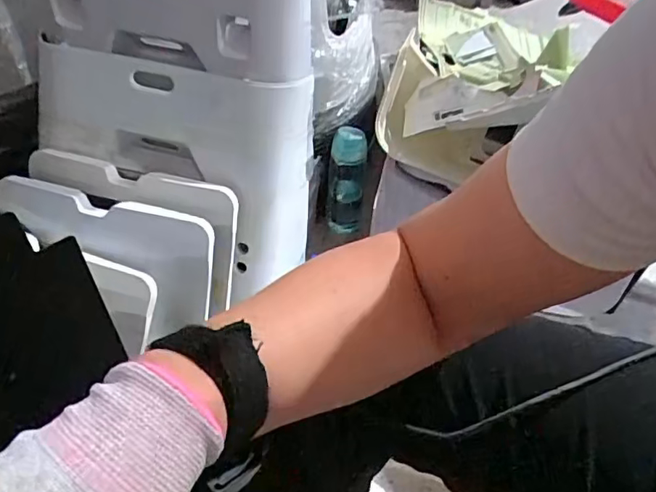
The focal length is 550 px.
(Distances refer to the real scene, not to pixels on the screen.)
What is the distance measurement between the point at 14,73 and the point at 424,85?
0.824 m

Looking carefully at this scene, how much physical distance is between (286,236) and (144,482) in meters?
0.792

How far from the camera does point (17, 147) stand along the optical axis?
1.217 meters

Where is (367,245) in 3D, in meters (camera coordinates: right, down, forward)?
(0.025, 0.000, 0.353)

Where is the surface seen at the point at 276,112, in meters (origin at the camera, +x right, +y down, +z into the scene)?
(-0.081, -0.210, 0.874)

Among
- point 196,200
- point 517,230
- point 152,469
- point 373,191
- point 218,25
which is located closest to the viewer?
point 152,469

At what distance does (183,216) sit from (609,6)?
2.532 feet

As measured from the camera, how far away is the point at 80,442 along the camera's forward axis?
0.630ft

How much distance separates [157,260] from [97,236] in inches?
3.68

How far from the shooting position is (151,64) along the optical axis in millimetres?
837

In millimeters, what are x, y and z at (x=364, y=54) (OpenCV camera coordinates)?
(74, -384, 1111)

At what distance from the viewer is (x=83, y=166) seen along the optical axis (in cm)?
86.6

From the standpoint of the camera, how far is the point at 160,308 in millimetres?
884

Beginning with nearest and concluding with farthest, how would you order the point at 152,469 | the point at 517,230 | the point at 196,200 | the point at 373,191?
the point at 152,469 < the point at 517,230 < the point at 196,200 < the point at 373,191

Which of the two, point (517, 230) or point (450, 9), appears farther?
point (450, 9)

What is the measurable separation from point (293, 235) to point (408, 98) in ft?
1.090

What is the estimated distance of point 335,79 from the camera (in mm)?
1068

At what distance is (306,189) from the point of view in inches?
37.35

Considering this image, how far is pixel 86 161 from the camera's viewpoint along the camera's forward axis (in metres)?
0.874

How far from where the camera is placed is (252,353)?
238 millimetres

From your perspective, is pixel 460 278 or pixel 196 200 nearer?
pixel 460 278

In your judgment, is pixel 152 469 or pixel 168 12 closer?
pixel 152 469

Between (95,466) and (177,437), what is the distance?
0.028 metres
